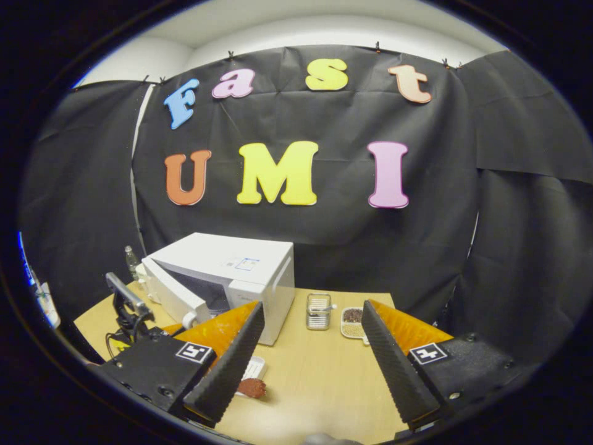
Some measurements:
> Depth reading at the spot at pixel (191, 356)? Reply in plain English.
Close to 5.8 centimeters.
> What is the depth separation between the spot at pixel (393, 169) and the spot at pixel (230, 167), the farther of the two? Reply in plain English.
By about 16.8 centimeters.
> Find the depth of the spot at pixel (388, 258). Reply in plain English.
The depth is 76.9 centimeters.
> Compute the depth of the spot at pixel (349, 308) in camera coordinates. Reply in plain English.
The camera is 61.7 centimeters from the spot at pixel (349, 308).
